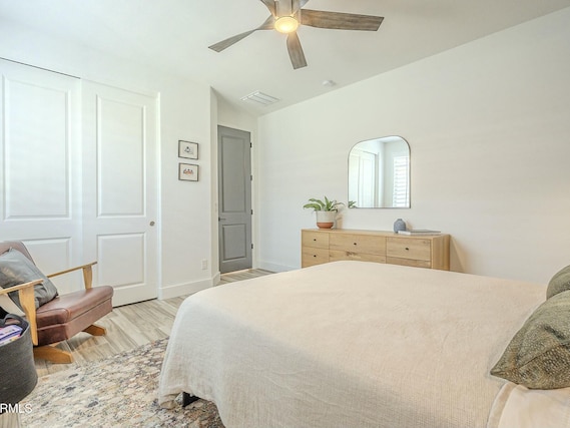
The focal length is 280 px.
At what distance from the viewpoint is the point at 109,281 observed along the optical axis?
3.02 metres

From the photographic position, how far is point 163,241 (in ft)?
11.1

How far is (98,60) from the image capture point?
2917mm

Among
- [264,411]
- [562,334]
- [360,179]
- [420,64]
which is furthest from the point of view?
[360,179]

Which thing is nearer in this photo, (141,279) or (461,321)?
(461,321)

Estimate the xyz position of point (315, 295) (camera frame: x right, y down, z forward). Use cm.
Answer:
(14, 39, 136)

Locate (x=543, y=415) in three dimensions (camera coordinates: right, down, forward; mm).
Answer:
(511, 398, 570)

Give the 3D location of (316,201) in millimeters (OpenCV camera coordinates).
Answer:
(445, -174, 4110)

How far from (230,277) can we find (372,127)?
9.78 feet

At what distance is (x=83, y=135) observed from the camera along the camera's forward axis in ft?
9.31

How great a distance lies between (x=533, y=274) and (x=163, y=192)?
3.82 metres

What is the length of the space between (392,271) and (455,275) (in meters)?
0.37

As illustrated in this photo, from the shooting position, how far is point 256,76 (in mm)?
3498

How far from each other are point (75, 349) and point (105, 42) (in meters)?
2.80

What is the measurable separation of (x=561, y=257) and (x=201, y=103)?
4.06 metres

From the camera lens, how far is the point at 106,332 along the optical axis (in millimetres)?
2395

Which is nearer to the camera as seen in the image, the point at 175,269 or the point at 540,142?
the point at 540,142

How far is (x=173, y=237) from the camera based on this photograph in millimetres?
3452

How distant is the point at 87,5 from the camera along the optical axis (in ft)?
7.39

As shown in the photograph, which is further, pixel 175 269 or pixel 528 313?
pixel 175 269

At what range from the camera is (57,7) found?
2.28 m

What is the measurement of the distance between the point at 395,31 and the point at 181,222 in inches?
120

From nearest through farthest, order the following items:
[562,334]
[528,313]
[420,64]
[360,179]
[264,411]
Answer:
1. [562,334]
2. [264,411]
3. [528,313]
4. [420,64]
5. [360,179]
